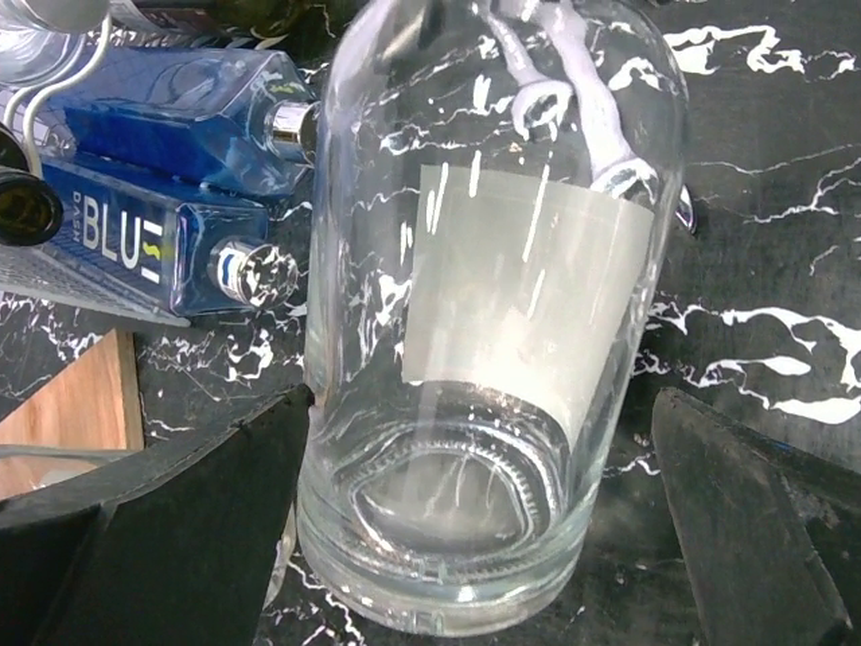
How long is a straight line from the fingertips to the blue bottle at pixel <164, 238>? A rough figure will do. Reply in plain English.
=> Straight-line range from the fingertips to the blue bottle at pixel <164, 238>: 9 inches.
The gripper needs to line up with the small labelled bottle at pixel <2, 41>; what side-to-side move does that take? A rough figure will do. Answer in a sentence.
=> In the left-right direction, the small labelled bottle at pixel <2, 41> is displaced from the claw by 12 inches left.
